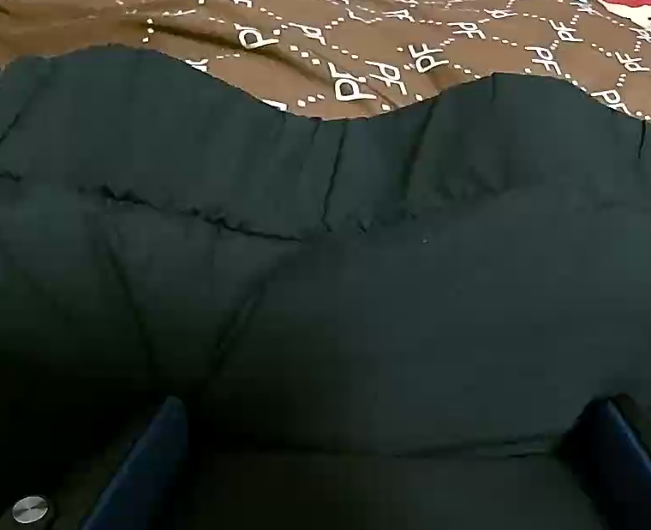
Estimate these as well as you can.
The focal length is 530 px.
### How far does the spot at pixel column 278, row 489 lie from the point of view of this shot? I need it in cm. Use a full sentence.
Along the camera's viewing axis, the spot at pixel column 278, row 489 is 10.5 centimeters out.

### Camera-to-spot at pixel column 248, row 419 range? I need it in cm. Use a full sentence.
The spot at pixel column 248, row 419 appears at a camera distance of 11.4 centimeters.

### What's the depth to the spot at pixel column 378, row 108? I need it in cm. Use a full sentence.
The spot at pixel column 378, row 108 lies at roughly 30.9 centimeters from the camera.

### The spot at pixel column 333, row 13 farther than the spot at pixel column 480, row 393 by? I need it in cm. Use a full sentence.
The difference in camera distance, the spot at pixel column 333, row 13 minus the spot at pixel column 480, row 393, is 29.5 centimeters.

### Please tell me the depth of the spot at pixel column 147, row 364 as seen from the camera. I need it in cm. Use a full sentence.
The estimated depth of the spot at pixel column 147, row 364 from the camera is 11.7 centimeters.

### the depth at the spot at pixel column 540, row 400? I need it in cm. Use a full sentence.
The depth of the spot at pixel column 540, row 400 is 11.0 centimeters.

### Judging from the image, how far is the spot at pixel column 378, row 108 from the spot at pixel column 147, row 364? I need it in cm. Use a full sentence.
The spot at pixel column 378, row 108 and the spot at pixel column 147, row 364 sit about 23.6 centimeters from each other.

